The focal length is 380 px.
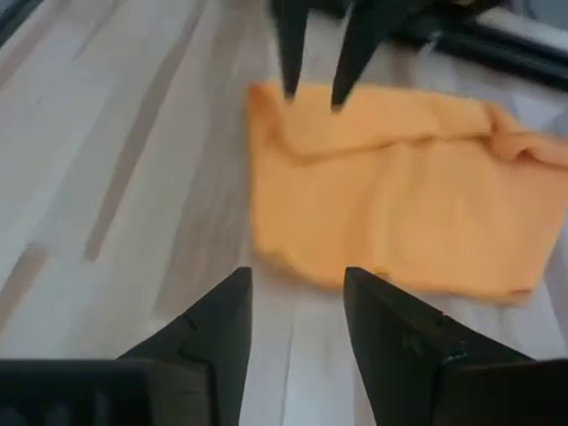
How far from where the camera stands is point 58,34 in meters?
0.33

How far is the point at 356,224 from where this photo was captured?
0.30 metres

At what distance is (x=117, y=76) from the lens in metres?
0.33

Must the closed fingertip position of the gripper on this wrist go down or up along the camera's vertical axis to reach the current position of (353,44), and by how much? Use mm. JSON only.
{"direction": "up", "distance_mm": 114}

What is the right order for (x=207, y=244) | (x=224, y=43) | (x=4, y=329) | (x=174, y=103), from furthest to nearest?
1. (x=224, y=43)
2. (x=174, y=103)
3. (x=207, y=244)
4. (x=4, y=329)

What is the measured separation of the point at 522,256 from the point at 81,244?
13.55 inches

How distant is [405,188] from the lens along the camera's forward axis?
13.34 inches

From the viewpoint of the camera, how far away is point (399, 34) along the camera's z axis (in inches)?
18.66

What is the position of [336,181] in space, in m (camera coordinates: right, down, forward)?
(0.043, -0.026, 0.321)

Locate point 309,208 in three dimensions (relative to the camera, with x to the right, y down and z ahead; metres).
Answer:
(0.019, -0.003, 0.296)

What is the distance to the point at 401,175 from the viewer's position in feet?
1.14

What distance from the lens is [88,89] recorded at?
0.31m

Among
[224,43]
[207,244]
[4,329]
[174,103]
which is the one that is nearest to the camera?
[4,329]

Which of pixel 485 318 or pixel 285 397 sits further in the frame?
pixel 485 318

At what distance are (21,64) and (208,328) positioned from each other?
0.34m

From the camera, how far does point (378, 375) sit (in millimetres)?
84

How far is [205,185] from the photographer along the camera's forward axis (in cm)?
29.0

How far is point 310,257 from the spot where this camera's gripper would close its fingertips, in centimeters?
16.1

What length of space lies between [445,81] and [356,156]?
0.664 ft

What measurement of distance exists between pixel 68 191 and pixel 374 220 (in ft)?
0.74

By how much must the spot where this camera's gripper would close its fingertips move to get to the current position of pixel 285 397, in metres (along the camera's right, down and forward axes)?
(-0.003, 0.089, 0.116)

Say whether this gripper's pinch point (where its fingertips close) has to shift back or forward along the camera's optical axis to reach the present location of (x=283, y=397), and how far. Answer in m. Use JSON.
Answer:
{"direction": "forward", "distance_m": 0.115}

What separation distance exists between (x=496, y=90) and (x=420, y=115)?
161 mm

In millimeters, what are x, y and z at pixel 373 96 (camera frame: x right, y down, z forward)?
(88, -115, 387)

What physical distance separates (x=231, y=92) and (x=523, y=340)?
312 millimetres

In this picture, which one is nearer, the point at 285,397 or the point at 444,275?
the point at 285,397

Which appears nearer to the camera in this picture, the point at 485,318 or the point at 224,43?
the point at 485,318
